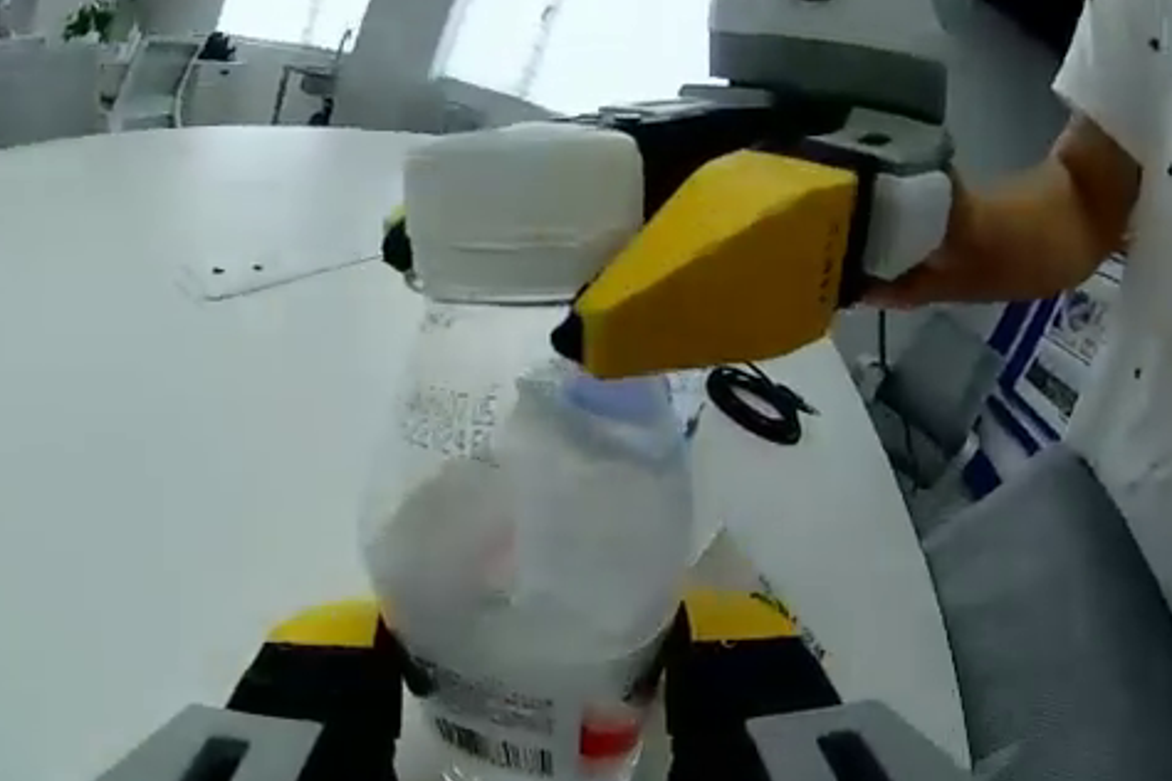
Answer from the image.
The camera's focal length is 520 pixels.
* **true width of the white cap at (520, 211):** 31 millimeters
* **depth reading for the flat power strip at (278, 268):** 378 millimeters
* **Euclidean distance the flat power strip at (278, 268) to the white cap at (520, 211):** 380 millimeters
